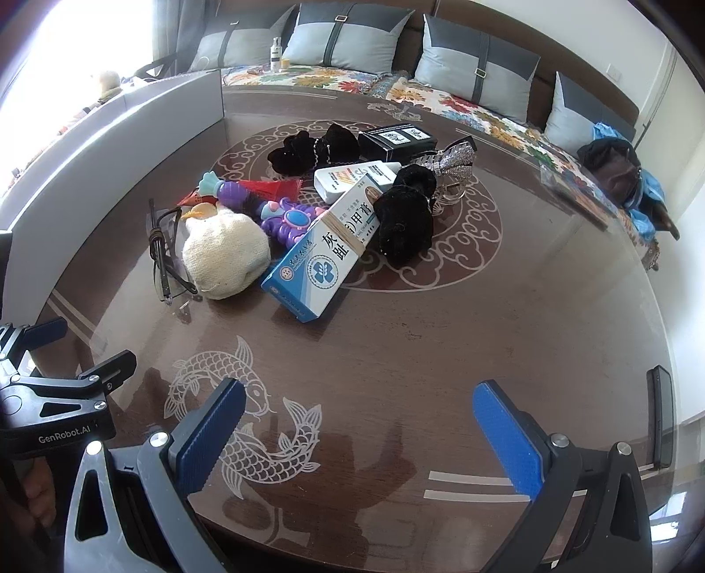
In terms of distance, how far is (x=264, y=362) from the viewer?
17.0 cm

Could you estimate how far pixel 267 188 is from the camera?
22.4cm

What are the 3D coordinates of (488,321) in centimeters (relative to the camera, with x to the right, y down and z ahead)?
(11.2, 1.6, 21.2)

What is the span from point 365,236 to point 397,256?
0.03m

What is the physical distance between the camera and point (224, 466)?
13.1 centimetres

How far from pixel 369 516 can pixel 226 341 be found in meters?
0.15

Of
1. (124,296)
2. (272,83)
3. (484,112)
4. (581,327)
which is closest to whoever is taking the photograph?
(124,296)

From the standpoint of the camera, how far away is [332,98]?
44.6cm

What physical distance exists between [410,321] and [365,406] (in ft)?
0.24

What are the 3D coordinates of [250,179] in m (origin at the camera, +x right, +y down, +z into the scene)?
(-0.120, -0.140, 0.267)

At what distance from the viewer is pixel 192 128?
0.998ft

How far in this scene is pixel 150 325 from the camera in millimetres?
168

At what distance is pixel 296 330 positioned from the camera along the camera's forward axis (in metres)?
0.19

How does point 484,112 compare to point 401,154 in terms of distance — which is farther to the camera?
point 484,112

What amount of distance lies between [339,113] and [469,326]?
42.3 centimetres

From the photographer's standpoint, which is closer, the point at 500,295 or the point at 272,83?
the point at 500,295

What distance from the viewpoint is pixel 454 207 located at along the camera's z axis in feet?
0.94

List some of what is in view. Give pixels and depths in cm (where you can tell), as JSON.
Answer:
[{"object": "dark phone", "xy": [660, 415]}, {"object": "glittery bow", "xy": [454, 159], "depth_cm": 24.2}]
